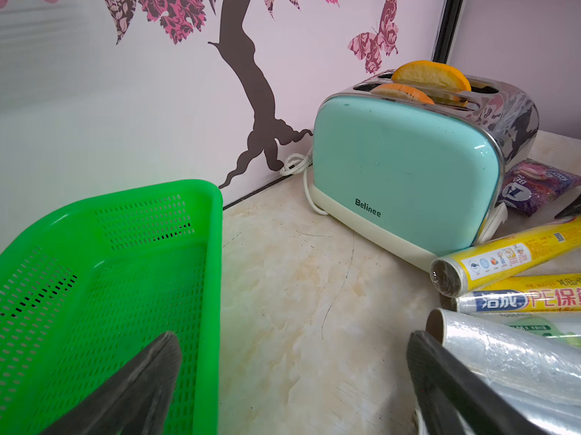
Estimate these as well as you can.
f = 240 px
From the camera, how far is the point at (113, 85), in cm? 32.8 centimeters
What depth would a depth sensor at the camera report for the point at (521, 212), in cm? 39.1 centimeters
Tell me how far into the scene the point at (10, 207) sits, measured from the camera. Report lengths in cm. 32.4 centimeters
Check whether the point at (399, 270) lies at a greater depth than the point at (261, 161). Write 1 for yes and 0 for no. 0
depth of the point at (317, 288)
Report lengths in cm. 33.3 centimeters
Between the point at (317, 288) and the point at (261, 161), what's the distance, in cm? 29.9 centimeters
